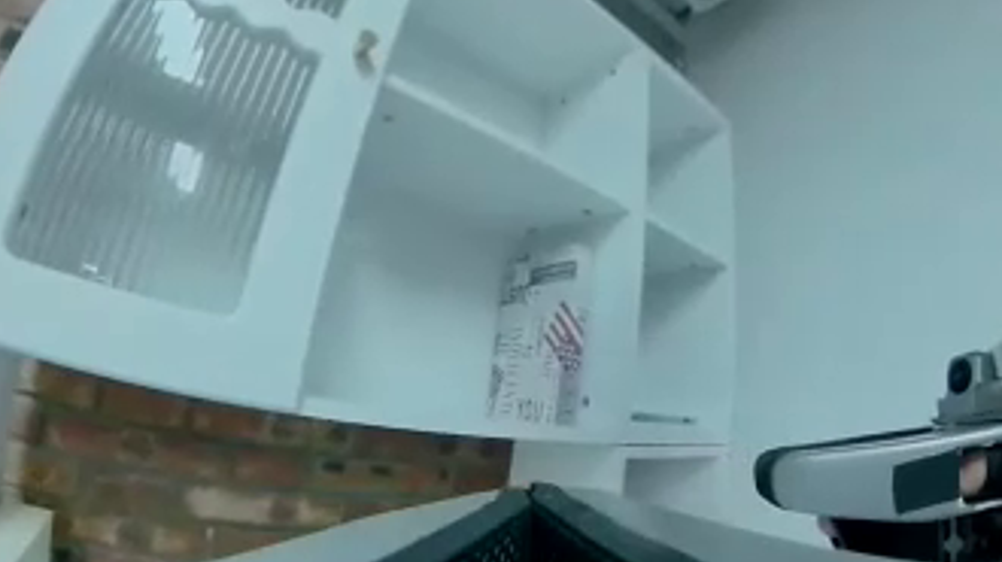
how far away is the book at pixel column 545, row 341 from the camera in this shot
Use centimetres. Depth: 63.8 cm.
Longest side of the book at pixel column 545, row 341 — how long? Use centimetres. Estimated 25.7 cm.
